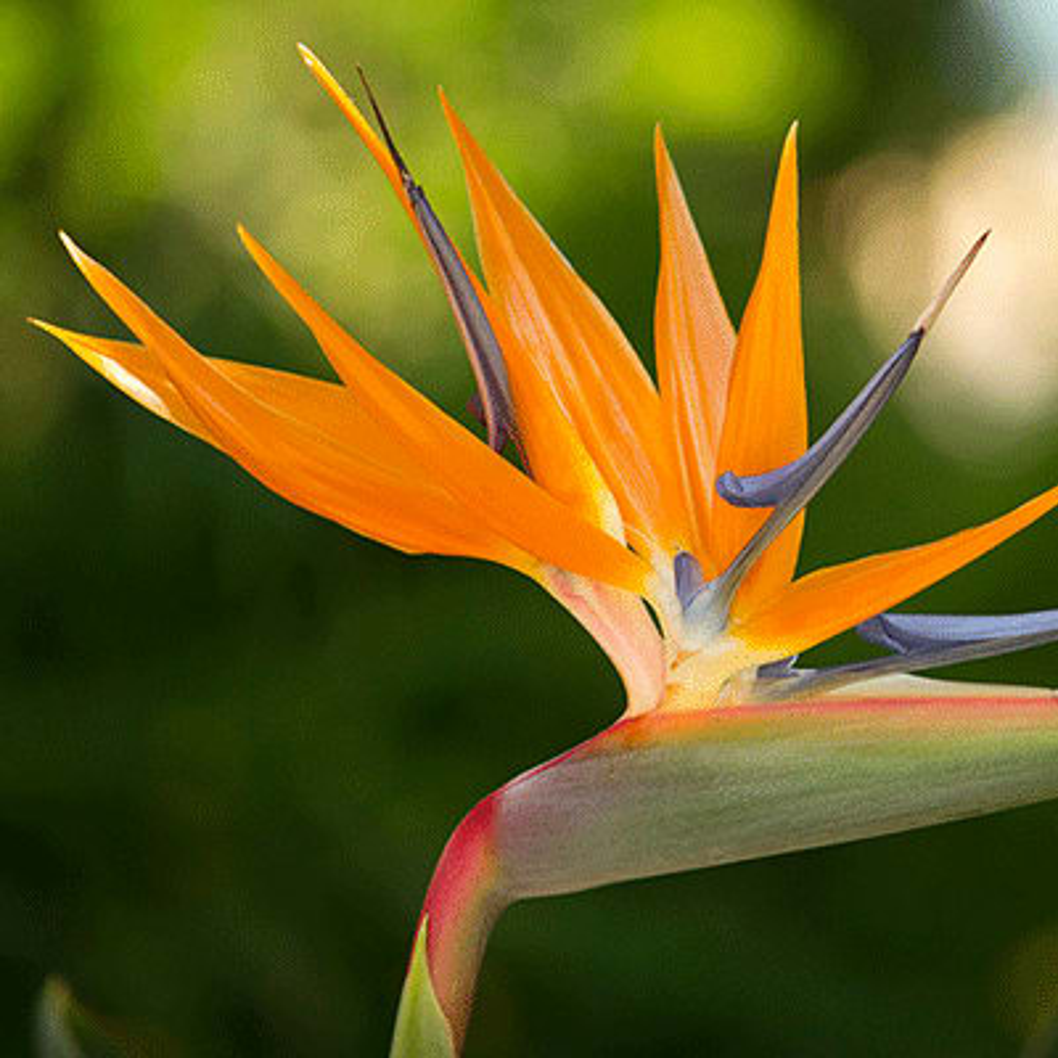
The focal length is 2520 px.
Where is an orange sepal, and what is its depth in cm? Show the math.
Location: (765, 392)
Opposite edges: (749, 609), (792, 128)
Span in pixels = sqrt((792 - 749)**2 + (609 - 128)**2) = 483 px
Actual span ~ 8.2 cm
Depth = focal length * actual span / span in pixels = 2520 * 8.2 / 483 = 42.8 cm
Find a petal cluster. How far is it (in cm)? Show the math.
Location: (583, 437)
Opposite edges: (83, 271), (987, 548)
Span in pixels = sqrt((987 - 83)**2 + (548 - 271)**2) = 945 px
Actual span ~ 16.0 cm
Depth = focal length * actual span / span in pixels = 2520 * 16.0 / 945 = 42.7 cm
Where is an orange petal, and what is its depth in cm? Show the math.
Location: (522, 379)
Opposite edges: (300, 46), (612, 532)
Span in pixels = sqrt((612 - 300)**2 + (532 - 46)**2) = 578 px
Actual span ~ 10.0 cm
Depth = focal length * actual span / span in pixels = 2520 * 10.0 / 578 = 43.6 cm
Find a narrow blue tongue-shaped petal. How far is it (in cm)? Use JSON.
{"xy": [974, 638], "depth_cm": 40.3}
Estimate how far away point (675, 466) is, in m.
0.443
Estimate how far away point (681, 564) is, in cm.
43.2
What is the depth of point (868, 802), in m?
0.400
